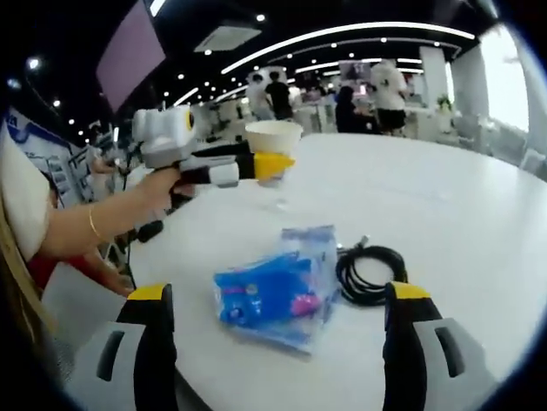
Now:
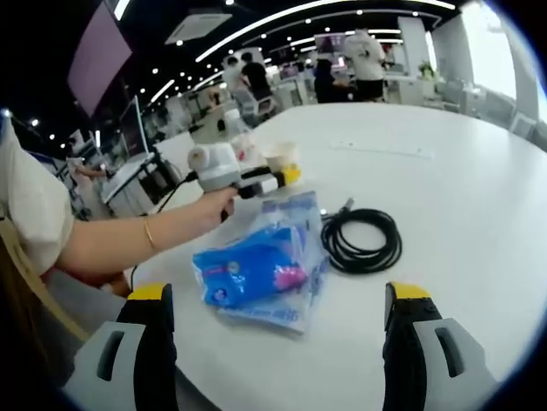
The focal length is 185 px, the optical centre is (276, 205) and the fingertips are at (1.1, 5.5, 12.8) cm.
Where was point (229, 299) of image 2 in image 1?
[244, 319]
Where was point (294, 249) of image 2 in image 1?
[312, 279]
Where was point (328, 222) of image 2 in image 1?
[343, 256]
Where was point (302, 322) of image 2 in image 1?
[311, 345]
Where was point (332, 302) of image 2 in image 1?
[341, 329]
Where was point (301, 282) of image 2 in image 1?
[314, 309]
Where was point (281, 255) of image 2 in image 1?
[299, 283]
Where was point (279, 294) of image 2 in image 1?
[293, 318]
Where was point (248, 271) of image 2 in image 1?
[266, 294]
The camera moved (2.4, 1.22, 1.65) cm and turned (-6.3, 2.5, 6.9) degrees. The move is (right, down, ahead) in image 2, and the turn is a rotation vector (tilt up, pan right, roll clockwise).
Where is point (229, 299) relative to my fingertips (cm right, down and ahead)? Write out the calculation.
In image 1: (244, 319)
Lens distortion: too large to triangulate
Estimated depth ≈ 19.6 cm
Right of the camera ≈ -5.7 cm
Down from the camera ≈ 11.3 cm
Offset = (right, down, depth) − fingertips = (-5.7, 11.3, 19.6) − (1.1, 5.5, 12.8) = (-6.8, 5.8, 6.8) cm
Between the fingers? no
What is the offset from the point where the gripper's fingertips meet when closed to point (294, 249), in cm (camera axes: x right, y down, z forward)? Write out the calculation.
In image 1: (312, 279)
Lens distortion: too large to triangulate
Estimated depth ≈ 20.8 cm
Right of the camera = (x − centre x) × depth ÷ focal length = (294 − 276) × 20.8 ÷ 185 = 2.0 cm
Down from the camera = (y − centre y) × depth ÷ focal length = (249 − 205) × 20.8 ÷ 185 = 4.9 cm
Offset = (right, down, depth) − fingertips = (2.0, 4.9, 20.8) − (1.1, 5.5, 12.8) = (0.9, -0.6, 8.0) cm
Between the fingers? no
